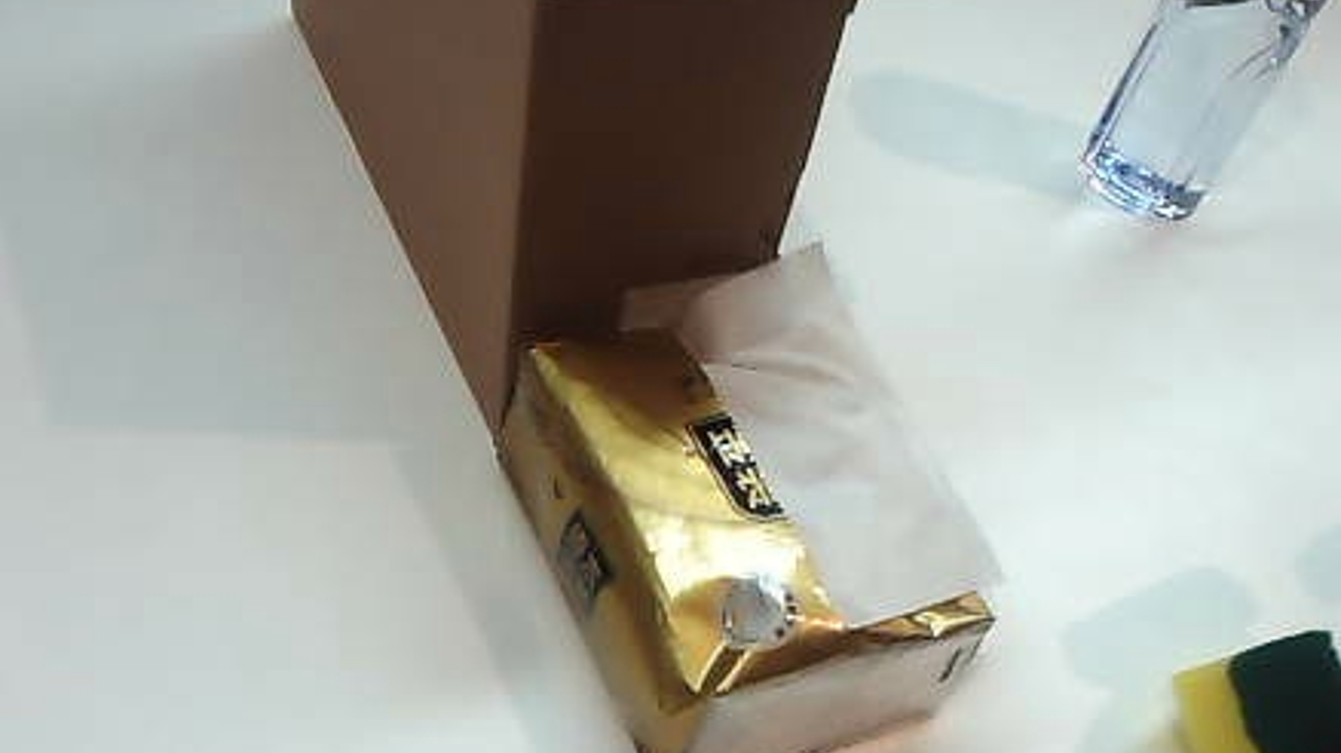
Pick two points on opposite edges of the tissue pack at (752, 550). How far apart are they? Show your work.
Physical size ≈ 14.1 cm
Endpoints: (649, 331), (843, 744)
Size in pixels = √((843 - 649)² + (744 - 331)²) = 456 px
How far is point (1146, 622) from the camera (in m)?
0.50
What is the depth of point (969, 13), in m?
0.72
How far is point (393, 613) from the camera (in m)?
0.42
